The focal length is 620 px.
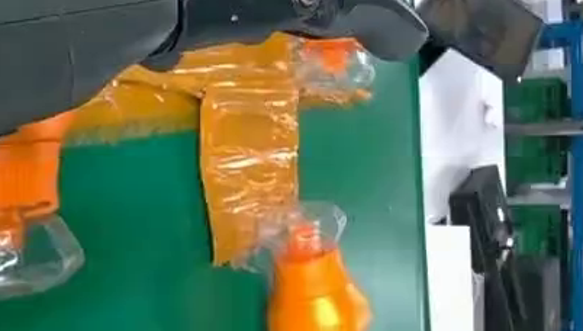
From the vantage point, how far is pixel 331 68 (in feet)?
1.88

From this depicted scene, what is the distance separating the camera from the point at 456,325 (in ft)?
2.87

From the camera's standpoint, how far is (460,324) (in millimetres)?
877

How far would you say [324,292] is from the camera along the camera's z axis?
459 millimetres
